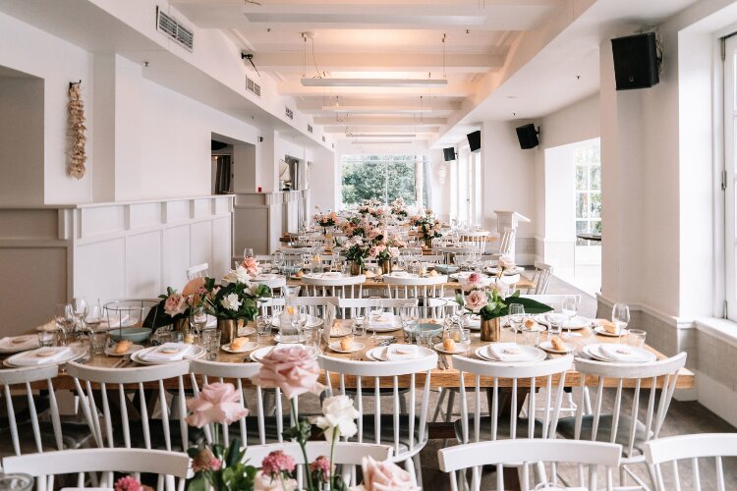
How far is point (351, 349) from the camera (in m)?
2.941
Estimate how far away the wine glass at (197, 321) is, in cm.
299.4
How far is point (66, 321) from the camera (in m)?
3.000
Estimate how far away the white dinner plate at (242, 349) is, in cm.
296.3
